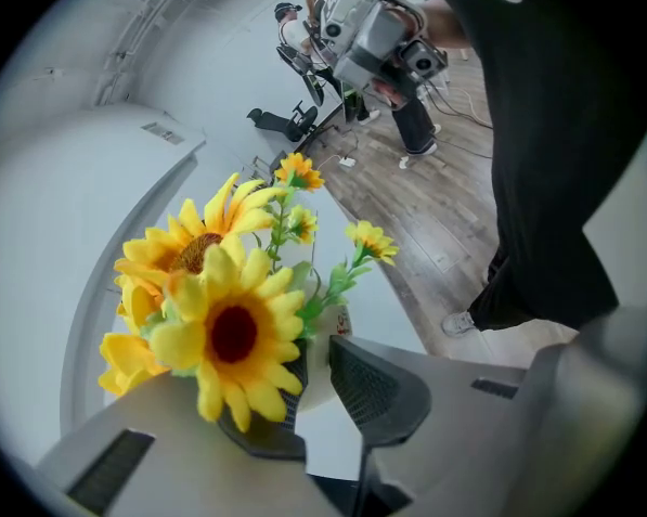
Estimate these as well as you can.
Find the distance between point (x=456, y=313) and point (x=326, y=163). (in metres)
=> They're about 2.042 m apart.
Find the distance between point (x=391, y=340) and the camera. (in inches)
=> Around 10.1 in.
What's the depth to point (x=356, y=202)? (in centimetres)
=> It's 140.9 cm away.
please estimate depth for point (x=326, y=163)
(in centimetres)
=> Depth: 191.6 cm.
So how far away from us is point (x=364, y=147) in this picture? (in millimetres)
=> That's 1553 mm.
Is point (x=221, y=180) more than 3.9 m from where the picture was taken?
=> no
